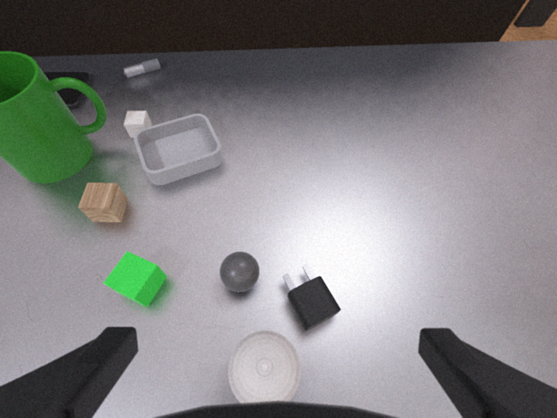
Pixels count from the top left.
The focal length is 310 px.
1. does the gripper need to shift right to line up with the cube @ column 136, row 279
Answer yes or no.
No.
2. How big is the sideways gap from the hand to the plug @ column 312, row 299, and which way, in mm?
That's 30 mm right.
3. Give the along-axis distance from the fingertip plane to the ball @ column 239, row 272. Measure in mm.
171 mm more.
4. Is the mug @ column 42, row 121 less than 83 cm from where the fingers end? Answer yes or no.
Yes.
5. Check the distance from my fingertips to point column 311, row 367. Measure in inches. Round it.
That's about 8 in.
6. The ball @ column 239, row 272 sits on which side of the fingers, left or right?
Pretty sure it's left.
